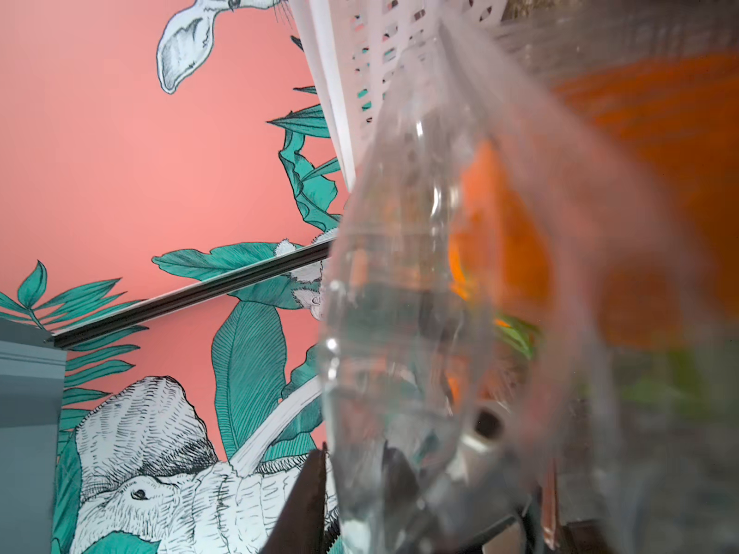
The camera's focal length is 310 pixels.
Is pixel (x=74, y=402) set back farther from the camera than pixel (x=198, y=64)? Write 1 for yes and 0 for no.
=> 1
Is it pixel (x=426, y=500) or pixel (x=13, y=256) that's closer to the camera?
=> pixel (x=426, y=500)
Is it pixel (x=110, y=199) or pixel (x=274, y=319) that's closer to the camera?
=> pixel (x=110, y=199)
At what distance from the camera does pixel (x=183, y=34) appear?
=> about 13.2 inches
